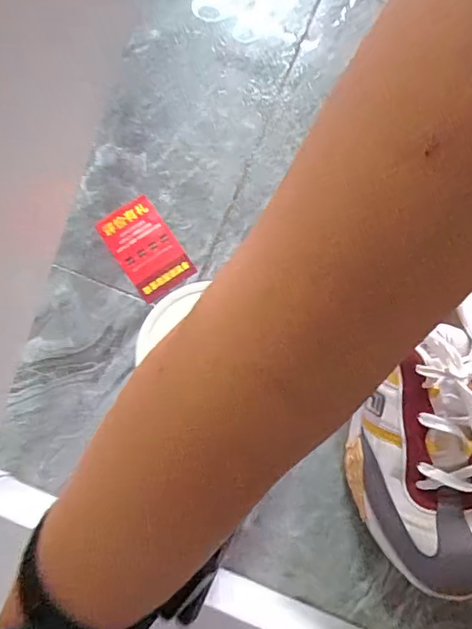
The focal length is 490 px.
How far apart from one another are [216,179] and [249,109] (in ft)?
0.253

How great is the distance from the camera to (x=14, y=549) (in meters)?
0.309

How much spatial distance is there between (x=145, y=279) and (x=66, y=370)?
0.101 meters

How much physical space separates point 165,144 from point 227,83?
0.278 feet

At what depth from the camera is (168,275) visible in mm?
420

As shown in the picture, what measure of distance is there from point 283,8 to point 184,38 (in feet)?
1.007

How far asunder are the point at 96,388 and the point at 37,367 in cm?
5.2

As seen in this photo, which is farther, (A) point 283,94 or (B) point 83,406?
(A) point 283,94

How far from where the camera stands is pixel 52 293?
0.412 meters

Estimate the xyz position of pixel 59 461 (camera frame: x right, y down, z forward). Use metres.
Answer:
(-0.142, 0.119, 0.391)

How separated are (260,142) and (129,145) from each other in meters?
0.119

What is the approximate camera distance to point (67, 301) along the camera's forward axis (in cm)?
41.2

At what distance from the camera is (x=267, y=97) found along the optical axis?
0.454 meters

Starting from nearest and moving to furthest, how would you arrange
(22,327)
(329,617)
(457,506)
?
1. (457,506)
2. (329,617)
3. (22,327)

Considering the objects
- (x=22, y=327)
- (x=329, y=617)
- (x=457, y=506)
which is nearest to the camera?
(x=457, y=506)

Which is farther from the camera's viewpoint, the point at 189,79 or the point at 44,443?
the point at 189,79

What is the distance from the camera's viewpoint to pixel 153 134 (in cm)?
44.6

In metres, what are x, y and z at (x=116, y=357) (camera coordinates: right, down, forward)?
(-0.100, 0.036, 0.407)

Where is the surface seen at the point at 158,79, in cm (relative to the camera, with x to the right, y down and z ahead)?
(-7.2, -22.0, 45.6)

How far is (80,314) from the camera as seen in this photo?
0.411 meters

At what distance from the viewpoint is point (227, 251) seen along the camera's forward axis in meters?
0.427

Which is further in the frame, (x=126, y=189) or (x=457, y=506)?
(x=126, y=189)

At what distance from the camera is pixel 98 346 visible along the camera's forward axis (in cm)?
40.8
